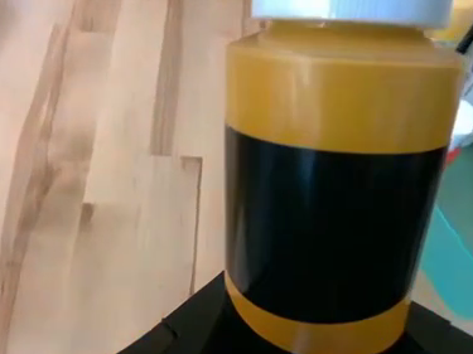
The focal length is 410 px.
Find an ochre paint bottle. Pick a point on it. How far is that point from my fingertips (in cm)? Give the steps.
Where the fingertips would meet: at (293, 289), depth ≈ 11.0 cm
Ochre paint bottle: at (334, 177), depth ≈ 5.4 cm
Ahead = object depth − fingertip depth = 5.4 − 11.0 = -5.6 cm
Right of the fingertips ≈ 0.0 cm
Down from the fingertips ≈ -2.4 cm
Straight-line distance = √(ahead² + right² + down²) = √((-5.6)² + 0.0² + (-2.4)²) = 6.1 cm
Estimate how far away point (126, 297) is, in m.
0.28
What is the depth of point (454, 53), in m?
0.05
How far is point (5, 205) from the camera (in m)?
0.30
